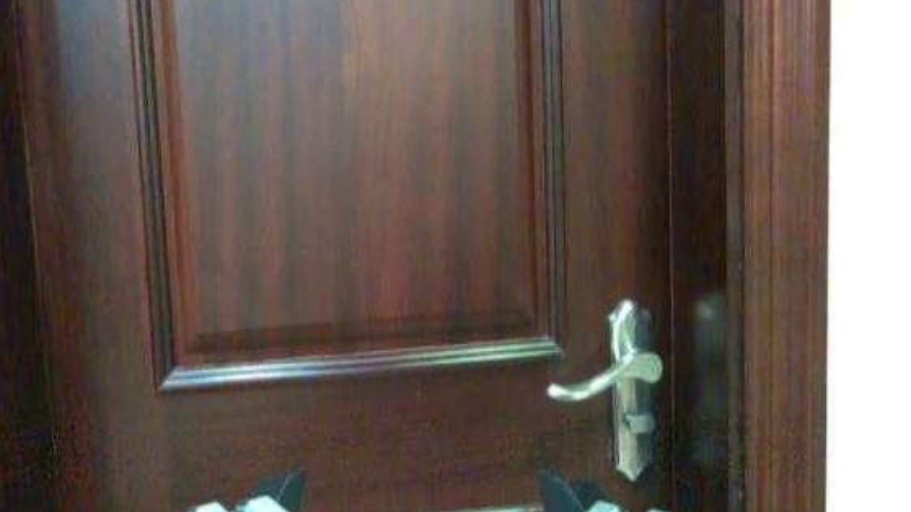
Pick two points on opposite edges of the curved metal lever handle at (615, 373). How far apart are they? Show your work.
Actual size: about 11.5 cm
Endpoints: (548, 390), (662, 362)
Apparent size = sqrt((662 - 548)^2 + (390 - 362)^2) = 117 px
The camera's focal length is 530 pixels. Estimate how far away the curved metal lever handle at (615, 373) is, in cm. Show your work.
Depth = focal length * actual size / apparent size = 530 * 11.5 / 117 = 52.1 cm
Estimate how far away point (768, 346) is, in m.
0.457
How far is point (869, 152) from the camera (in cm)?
46.8
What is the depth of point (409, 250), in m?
0.564
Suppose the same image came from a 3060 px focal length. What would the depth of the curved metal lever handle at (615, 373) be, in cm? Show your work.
Depth = focal length * actual size / apparent size = 3060 * 11.5 / 117 = 300.8 cm
